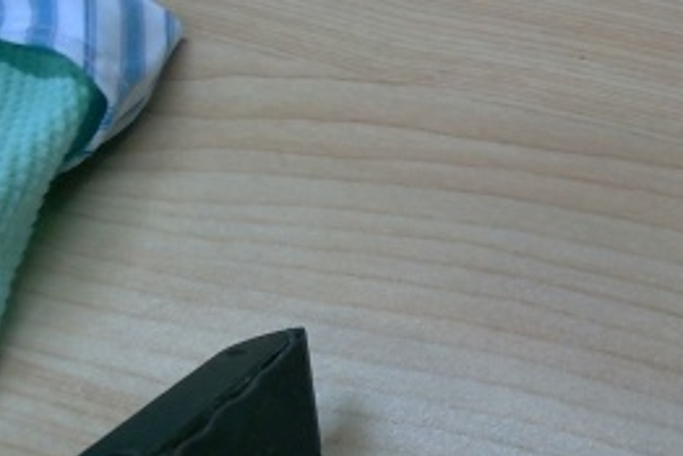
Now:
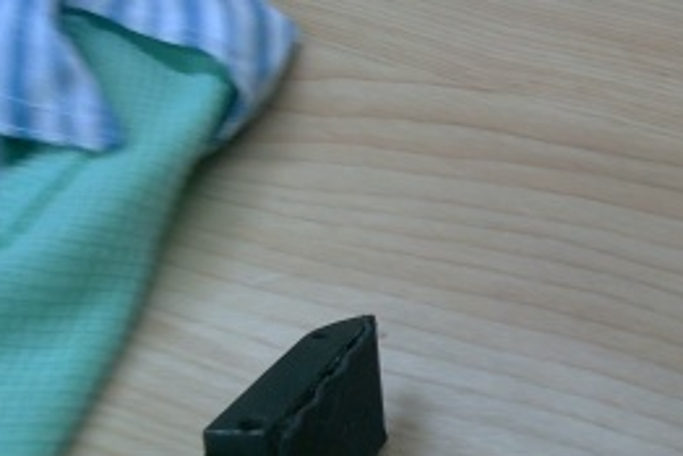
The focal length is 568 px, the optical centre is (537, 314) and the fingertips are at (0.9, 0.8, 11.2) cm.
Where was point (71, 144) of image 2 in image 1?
out of view
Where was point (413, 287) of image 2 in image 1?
[315, 307]
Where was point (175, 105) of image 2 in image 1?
[25, 114]
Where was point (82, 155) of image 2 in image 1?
out of view
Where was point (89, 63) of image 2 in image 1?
out of view
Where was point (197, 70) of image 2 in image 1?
[52, 74]
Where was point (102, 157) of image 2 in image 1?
out of view
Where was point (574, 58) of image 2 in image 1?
[487, 44]
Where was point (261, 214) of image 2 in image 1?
[141, 233]
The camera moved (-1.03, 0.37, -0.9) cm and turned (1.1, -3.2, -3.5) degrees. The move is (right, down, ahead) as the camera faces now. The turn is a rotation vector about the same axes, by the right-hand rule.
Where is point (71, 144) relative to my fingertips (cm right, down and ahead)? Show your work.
Match in image 1: out of view, so can't triangulate
Estimated depth ≈ 12.5 cm
Right of the camera ≈ -10.4 cm
Down from the camera ≈ -3.8 cm
From the fingertips = (right, down, depth) − fingertips = (-10.4, -3.8, 12.5) − (0.9, 0.8, 11.2) = (-11.3, -4.6, 1.3) cm
Between the fingers? no
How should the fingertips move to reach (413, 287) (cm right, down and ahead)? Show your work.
Match in image 1: (315, 307)
Lens distortion: small
With the camera's turn undone = (315, 307) rotated by (-1.1, 3.2, 3.5) degrees = (351, 306)
Shift in x = 351 − 413 = -62 px
Pixels from centre = 351 − 537 = -186 px
Depth = (focal length × move right − pixels from centre × move ahead) ÷ shift = (568 × (-1.03) − (-186) × (-0.9)) ÷ (-62) = (-585.04 − 167.4) ÷ (-62) = -752.44 ÷ (-62) = 12.1 cm
Right of the camera = (x − centre x) × depth ÷ focal length = (413 − 537) × 12.1 ÷ 568 = -2.6 cm
Down from the camera = (y − centre y) × depth ÷ focal length = (287 − 314) × 12.1 ÷ 568 = -0.6 cm
From the fingertips = (right, down, depth) − fingertips = (-2.6, -0.6, 12.1) − (0.9, 0.8, 11.2) = (-3.5, -1.4, 0.9) cm
Between the fingers? maybe
